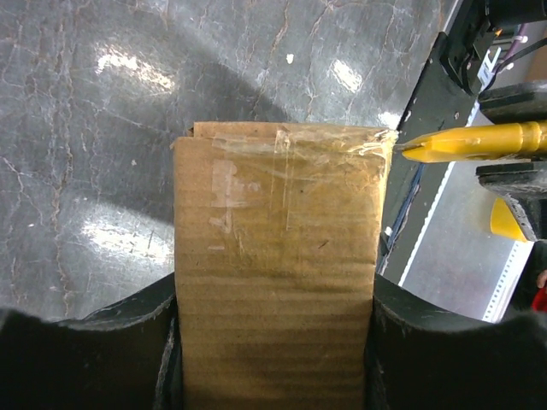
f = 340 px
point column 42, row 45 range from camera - 16cm
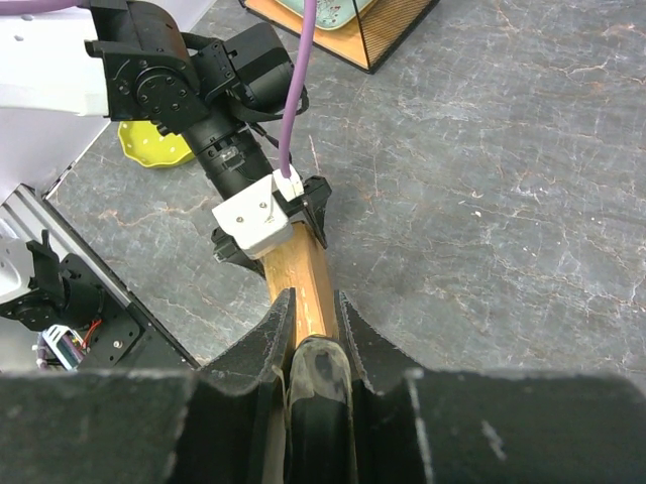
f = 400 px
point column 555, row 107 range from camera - 48cm
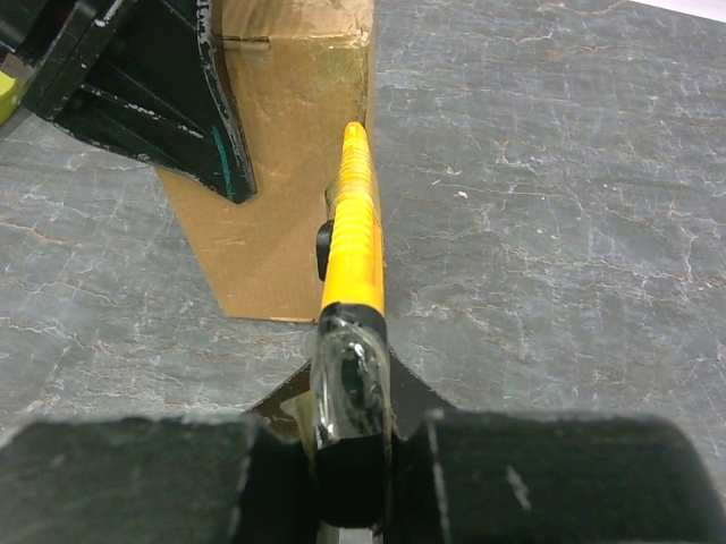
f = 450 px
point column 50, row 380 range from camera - 27cm
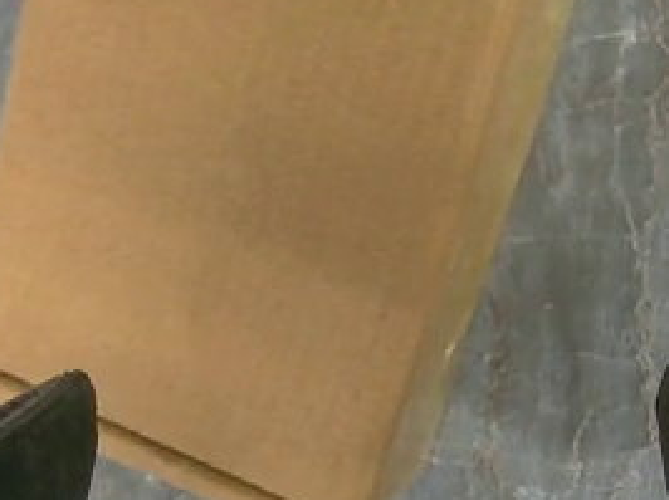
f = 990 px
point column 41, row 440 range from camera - 13cm
